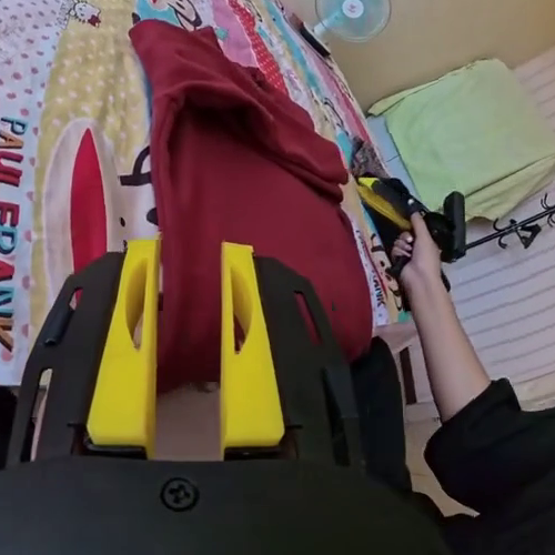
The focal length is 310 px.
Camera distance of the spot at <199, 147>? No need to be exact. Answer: 34 centimeters
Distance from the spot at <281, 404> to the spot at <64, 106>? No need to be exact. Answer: 30 centimeters
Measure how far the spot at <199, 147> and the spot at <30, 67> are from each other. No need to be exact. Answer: 21 centimeters
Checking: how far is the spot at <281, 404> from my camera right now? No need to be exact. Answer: 7 centimeters
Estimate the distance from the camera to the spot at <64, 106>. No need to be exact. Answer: 21 centimeters
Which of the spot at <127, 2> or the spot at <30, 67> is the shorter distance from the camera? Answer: the spot at <30, 67>
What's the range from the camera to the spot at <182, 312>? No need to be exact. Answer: 26 centimeters
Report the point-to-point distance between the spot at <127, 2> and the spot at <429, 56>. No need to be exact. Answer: 239 centimeters
